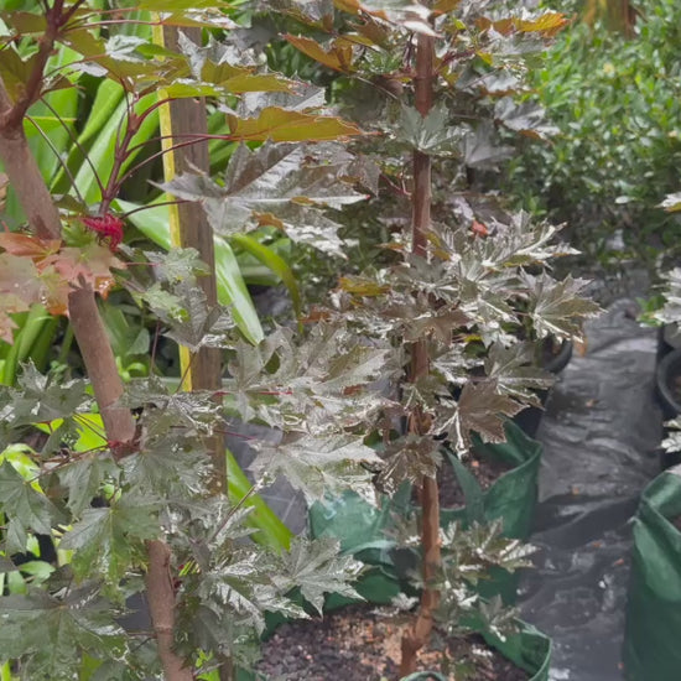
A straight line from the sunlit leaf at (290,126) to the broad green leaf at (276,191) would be 45 mm long.
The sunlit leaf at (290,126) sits 853 mm from the camera.
